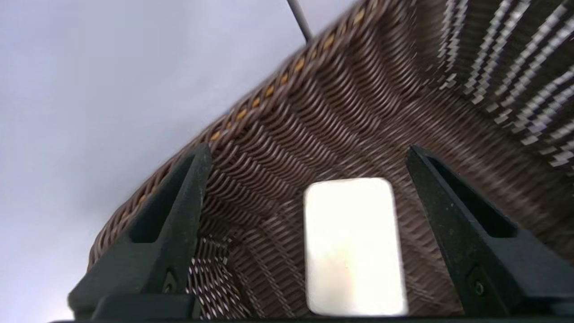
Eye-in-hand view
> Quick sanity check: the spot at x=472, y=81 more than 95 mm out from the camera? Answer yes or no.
Yes.
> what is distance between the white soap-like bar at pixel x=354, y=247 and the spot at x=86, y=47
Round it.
~17 cm
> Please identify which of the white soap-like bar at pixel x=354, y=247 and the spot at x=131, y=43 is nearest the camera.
Should be the spot at x=131, y=43.
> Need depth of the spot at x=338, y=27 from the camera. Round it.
That's 16 cm.
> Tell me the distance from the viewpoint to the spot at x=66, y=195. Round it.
Depth: 17 cm.
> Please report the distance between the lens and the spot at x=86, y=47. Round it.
That's 12 cm.
